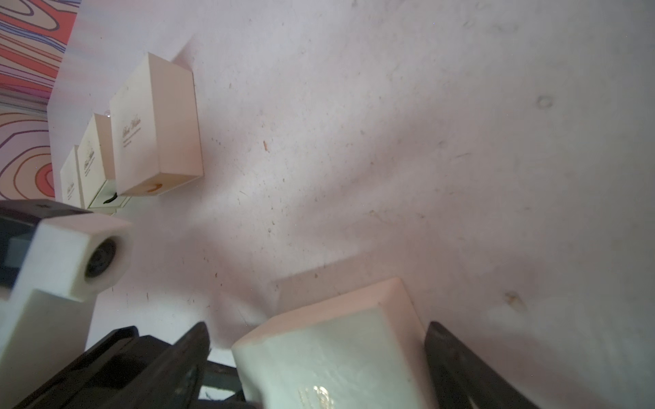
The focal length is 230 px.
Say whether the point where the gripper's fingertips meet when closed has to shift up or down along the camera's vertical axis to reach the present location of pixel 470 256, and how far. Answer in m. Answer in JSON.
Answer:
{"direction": "up", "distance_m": 0.029}

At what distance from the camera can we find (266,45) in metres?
0.159

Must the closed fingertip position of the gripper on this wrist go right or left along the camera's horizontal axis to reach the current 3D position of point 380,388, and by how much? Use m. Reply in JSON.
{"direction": "right", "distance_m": 0.023}

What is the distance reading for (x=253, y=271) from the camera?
171 mm

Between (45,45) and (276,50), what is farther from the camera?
(45,45)

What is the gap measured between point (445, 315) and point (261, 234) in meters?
0.119

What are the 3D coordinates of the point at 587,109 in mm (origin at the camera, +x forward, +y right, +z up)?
(80, 94, 31)

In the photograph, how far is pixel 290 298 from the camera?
0.153 metres

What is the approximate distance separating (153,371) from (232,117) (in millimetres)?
159

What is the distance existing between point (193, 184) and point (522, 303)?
238 mm

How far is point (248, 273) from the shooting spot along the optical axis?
0.174 metres

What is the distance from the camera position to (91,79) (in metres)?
0.389

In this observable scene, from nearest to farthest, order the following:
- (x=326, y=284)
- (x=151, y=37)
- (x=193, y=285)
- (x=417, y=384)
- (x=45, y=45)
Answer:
(x=417, y=384), (x=326, y=284), (x=193, y=285), (x=151, y=37), (x=45, y=45)

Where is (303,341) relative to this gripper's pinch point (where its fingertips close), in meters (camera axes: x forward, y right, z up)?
(0.010, -0.007, -0.008)

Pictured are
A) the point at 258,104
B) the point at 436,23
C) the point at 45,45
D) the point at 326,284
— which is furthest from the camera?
the point at 45,45

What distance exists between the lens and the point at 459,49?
99 millimetres

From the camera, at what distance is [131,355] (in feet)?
0.427

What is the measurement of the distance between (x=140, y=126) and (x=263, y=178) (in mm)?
124

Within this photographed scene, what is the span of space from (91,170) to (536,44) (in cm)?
40.5

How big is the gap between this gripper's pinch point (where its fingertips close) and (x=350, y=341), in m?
0.013

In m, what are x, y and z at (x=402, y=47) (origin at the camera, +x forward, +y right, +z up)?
(0.112, 0.042, 0.072)

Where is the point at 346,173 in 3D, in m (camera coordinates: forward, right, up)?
(0.129, 0.016, 0.016)

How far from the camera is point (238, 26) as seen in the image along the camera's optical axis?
0.175m

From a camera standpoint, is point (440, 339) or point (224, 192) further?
point (224, 192)

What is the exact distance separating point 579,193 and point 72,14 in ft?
2.480

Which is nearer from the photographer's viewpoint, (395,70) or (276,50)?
(395,70)

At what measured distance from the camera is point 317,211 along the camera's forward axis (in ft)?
0.459
